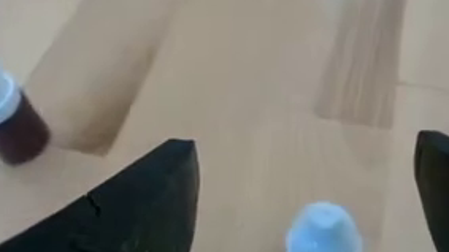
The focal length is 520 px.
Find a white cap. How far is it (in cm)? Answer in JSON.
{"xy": [322, 240], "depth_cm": 12.3}
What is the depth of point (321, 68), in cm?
19.9
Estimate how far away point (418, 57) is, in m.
0.199
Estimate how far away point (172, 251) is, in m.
0.083
